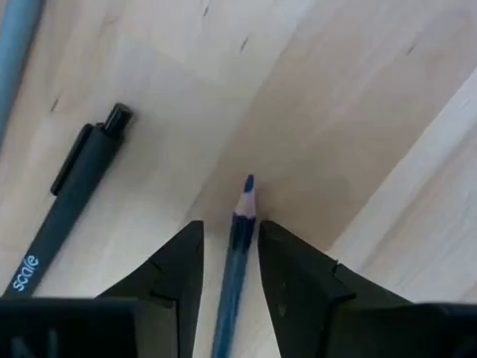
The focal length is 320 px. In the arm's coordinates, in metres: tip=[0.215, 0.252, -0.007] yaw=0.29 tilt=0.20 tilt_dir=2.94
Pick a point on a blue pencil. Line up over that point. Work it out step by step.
Blue pencil: pixel (238, 244)
Spot straight below the gripper: (233, 238)
Gap right in the image ≈ 0.002 m
Gap up in the image ≈ -0.002 m
Image right, in the arm's axes = (cos(yaw), sin(yaw)) = (cos(0.29), sin(0.29)) = (0.958, 0.286)
Image up, in the arm's axes = (-sin(yaw), cos(yaw)) = (-0.286, 0.958)
Move = gap right × image right + gap up × image up = 0.002 × (0.958, 0.286) + (-0.002) × (-0.286, 0.958) = (0.002, -0.001) m
New position = tip + move = (0.215, 0.252) + (0.002, -0.001) = (0.217, 0.251) m
Distance to move = √(0.002² + (-0.001)²) = 0.002 m
Already lined up (within 0.02 m)? 0.002 < 0.02, so yes
